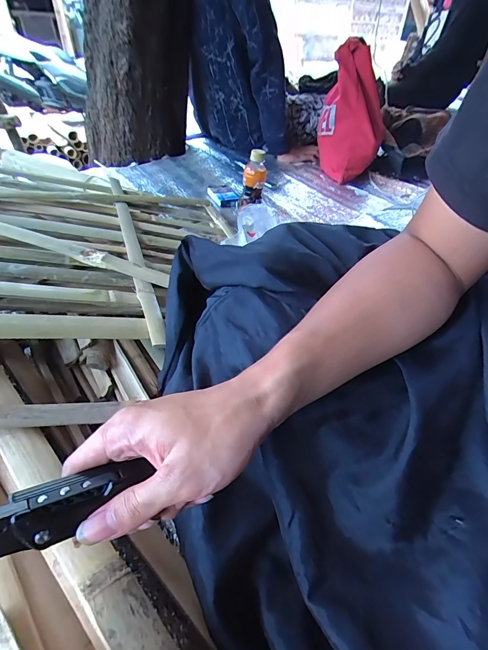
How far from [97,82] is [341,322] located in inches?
39.98

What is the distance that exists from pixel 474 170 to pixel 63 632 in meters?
0.419

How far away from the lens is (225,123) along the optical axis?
3.796ft

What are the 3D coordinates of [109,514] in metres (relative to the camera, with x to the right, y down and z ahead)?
(-0.074, 0.105, 0.196)

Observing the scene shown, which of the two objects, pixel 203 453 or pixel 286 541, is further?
pixel 286 541

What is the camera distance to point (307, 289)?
0.332 m

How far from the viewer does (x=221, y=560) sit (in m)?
0.265

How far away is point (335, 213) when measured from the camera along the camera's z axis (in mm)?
902

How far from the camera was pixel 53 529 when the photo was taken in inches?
7.47

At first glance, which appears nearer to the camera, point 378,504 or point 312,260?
point 378,504

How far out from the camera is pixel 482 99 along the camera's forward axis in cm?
25.1

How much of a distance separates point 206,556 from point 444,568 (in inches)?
7.04

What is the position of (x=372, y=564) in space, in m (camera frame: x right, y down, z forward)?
(0.100, 0.187, 0.275)

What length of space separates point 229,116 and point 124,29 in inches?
14.92

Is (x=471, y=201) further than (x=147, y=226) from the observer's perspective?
No

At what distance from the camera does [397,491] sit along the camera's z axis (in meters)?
0.268

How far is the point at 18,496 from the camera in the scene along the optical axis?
19.0 centimetres

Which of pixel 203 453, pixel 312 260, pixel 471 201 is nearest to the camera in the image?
pixel 203 453

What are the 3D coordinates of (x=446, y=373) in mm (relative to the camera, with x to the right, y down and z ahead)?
(168, 40, 293)

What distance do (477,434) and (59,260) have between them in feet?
1.627

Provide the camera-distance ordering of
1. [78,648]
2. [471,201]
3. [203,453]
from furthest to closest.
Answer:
[471,201] → [78,648] → [203,453]

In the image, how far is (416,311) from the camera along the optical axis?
0.988ft

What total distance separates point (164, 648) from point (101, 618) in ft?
0.142
